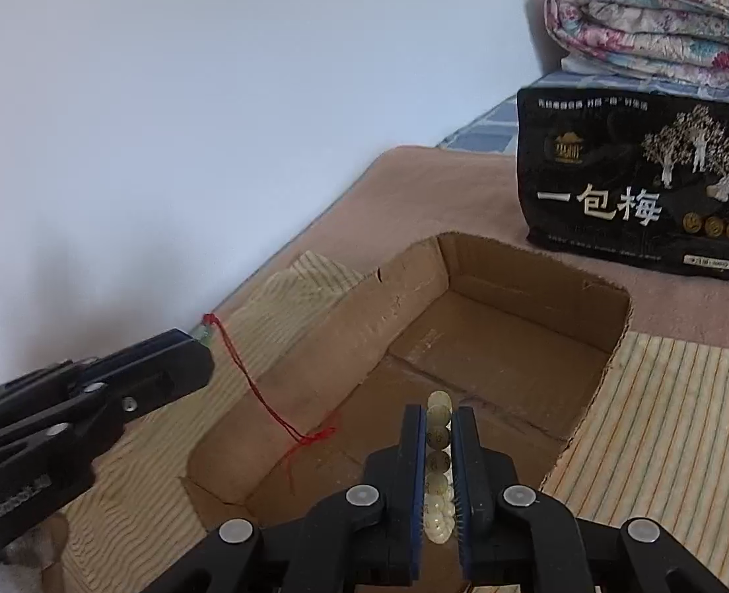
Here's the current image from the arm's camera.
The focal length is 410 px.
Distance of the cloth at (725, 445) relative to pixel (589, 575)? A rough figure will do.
I'd say 21 centimetres.
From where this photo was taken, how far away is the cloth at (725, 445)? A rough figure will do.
16 centimetres, roughly.
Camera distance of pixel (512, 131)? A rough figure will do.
Looks like 64 centimetres.
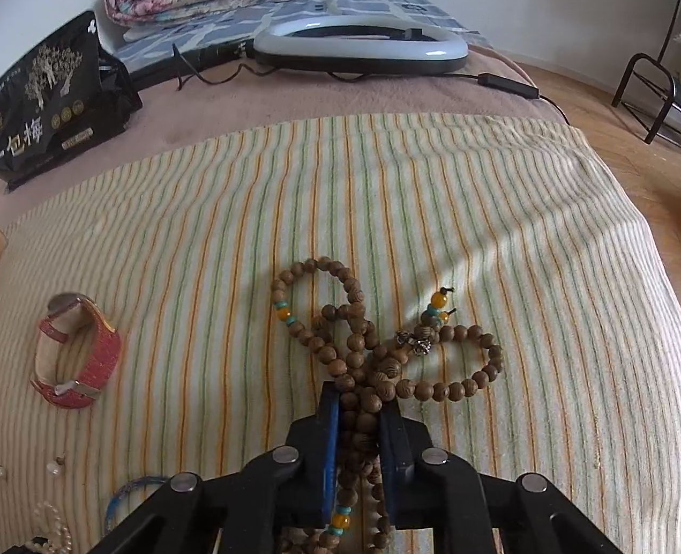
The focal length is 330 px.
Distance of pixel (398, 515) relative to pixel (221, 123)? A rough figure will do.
I'd say 29 centimetres.
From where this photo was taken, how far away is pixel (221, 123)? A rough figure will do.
25 centimetres, roughly.
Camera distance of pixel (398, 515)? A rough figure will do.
Looks like 6 centimetres.
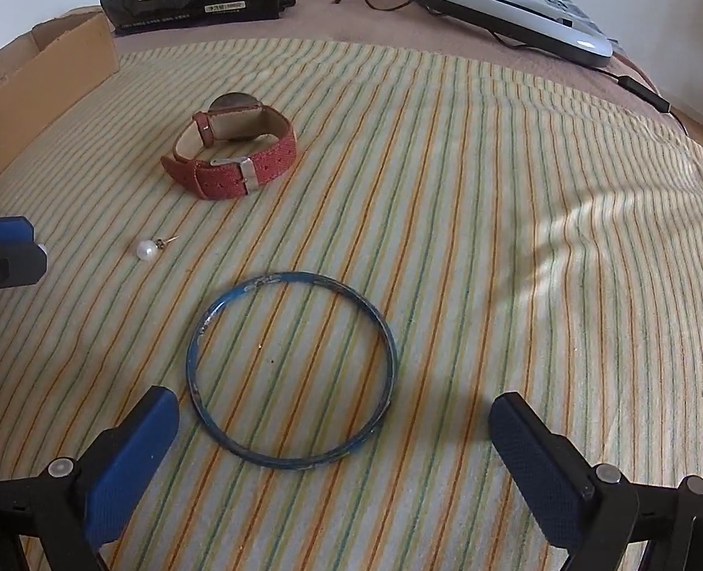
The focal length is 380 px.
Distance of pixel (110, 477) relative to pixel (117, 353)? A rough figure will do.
I'd say 7 centimetres.
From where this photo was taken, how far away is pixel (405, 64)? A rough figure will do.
24 centimetres, roughly.
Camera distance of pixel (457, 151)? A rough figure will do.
Looks like 18 centimetres.
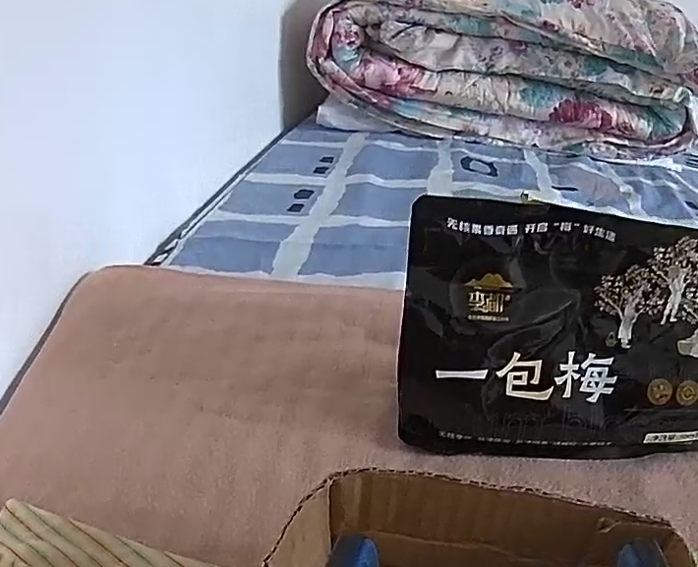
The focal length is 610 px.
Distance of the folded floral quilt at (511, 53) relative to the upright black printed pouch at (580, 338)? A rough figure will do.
I'd say 80 centimetres.
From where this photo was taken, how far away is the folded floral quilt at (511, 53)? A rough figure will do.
99 centimetres, roughly.
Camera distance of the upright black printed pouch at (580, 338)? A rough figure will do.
Looks like 34 centimetres.
